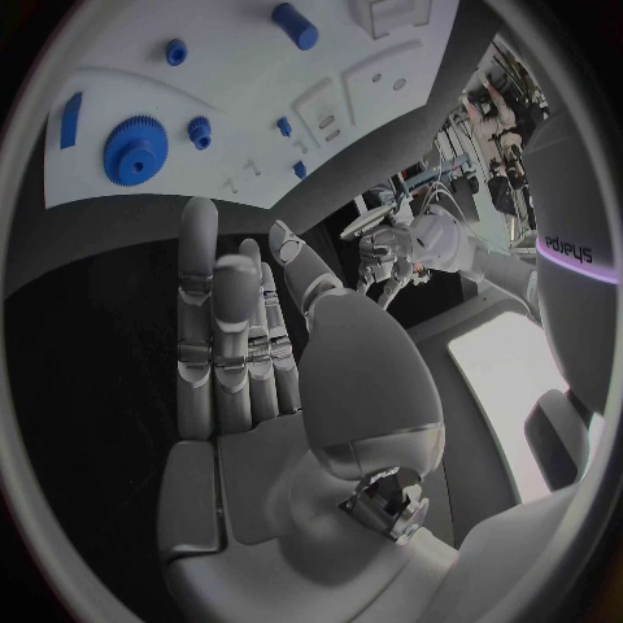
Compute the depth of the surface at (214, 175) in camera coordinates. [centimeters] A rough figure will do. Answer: 19
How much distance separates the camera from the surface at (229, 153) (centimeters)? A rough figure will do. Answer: 17
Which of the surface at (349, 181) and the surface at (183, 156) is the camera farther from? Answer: surface at (349, 181)
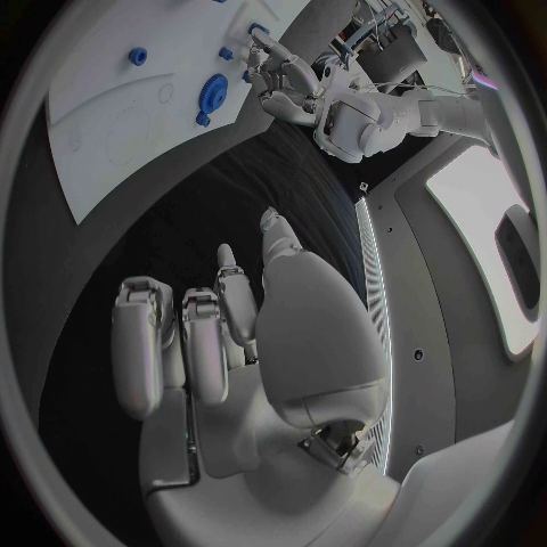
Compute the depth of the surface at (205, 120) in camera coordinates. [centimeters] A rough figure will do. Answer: 20
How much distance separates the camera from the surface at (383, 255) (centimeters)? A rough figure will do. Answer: 164
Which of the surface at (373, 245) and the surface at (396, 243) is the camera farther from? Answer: surface at (373, 245)
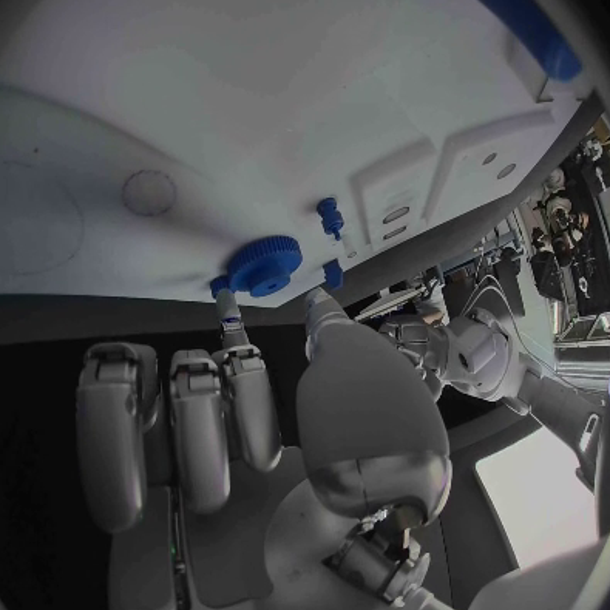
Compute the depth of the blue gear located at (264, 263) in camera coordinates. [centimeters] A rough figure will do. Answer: 14
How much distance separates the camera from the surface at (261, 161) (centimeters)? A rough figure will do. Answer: 8
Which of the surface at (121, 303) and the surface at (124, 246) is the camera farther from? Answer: surface at (121, 303)
